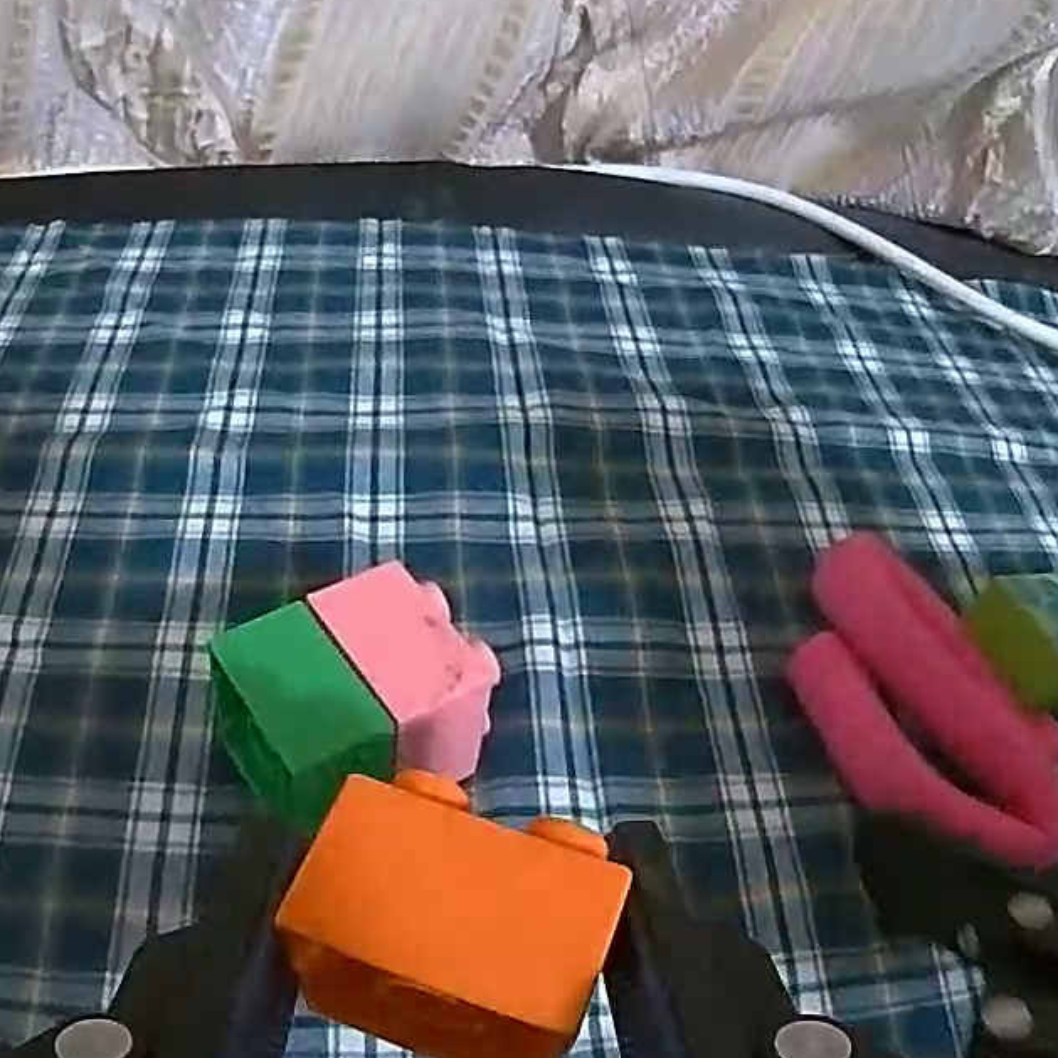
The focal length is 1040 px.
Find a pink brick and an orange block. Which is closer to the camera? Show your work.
Pink brick: pixel (438, 678), depth ≈ 17.4 cm
Orange block: pixel (456, 936), depth ≈ 9.7 cm
Comparison: 9.7 < 17.4
Closer: orange block
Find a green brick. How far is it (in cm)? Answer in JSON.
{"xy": [296, 715], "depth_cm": 16.6}
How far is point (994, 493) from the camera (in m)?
0.270
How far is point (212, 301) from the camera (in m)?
0.297
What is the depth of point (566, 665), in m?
0.216
